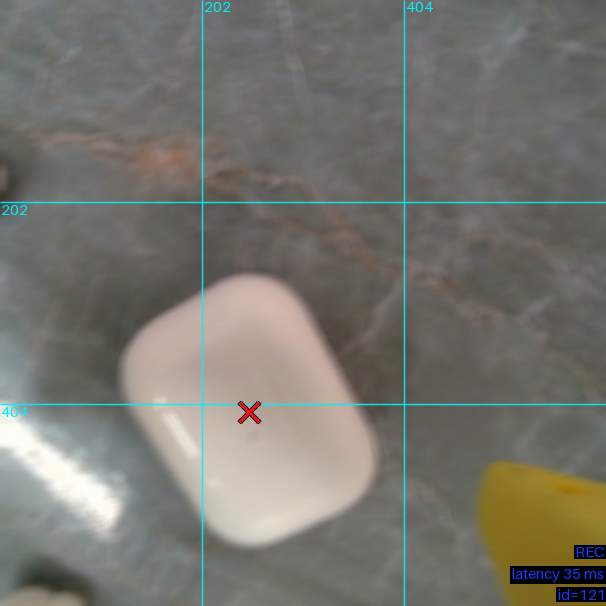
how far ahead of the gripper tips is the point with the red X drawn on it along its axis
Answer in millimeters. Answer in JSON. {"result_mm": 15}
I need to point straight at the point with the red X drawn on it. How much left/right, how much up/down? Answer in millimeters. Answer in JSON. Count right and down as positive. {"right_mm": 3, "down_mm": -5}
